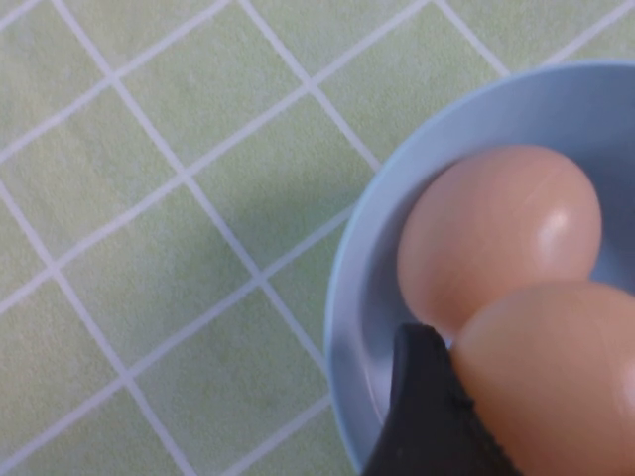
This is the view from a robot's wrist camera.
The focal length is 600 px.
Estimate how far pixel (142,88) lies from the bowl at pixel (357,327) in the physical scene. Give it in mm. 120
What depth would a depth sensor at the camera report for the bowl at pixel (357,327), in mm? 151
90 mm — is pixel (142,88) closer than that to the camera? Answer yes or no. no
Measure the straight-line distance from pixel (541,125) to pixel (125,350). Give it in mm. 139
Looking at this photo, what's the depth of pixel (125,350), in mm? 191
